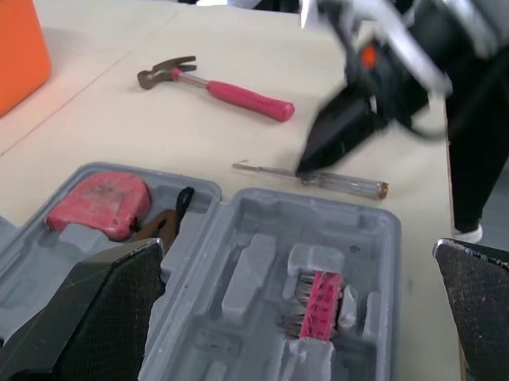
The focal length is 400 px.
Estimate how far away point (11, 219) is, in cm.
30.6
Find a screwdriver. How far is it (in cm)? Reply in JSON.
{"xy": [369, 188], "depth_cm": 32.4}
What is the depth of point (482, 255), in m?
0.081
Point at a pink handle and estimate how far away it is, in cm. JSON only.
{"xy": [277, 109], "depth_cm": 40.2}
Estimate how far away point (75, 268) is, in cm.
7.6
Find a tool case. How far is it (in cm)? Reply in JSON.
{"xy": [220, 356], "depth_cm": 21.7}
